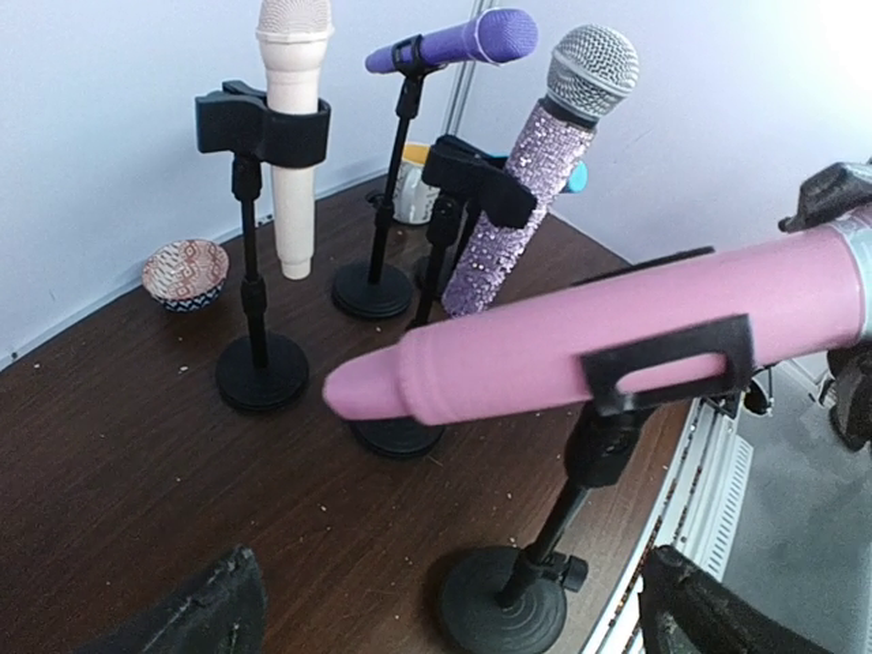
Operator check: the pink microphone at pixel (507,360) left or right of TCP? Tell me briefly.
From what I can see, right.

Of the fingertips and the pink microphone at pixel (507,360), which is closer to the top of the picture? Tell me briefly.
The pink microphone at pixel (507,360) is closer to the top edge than the fingertips.

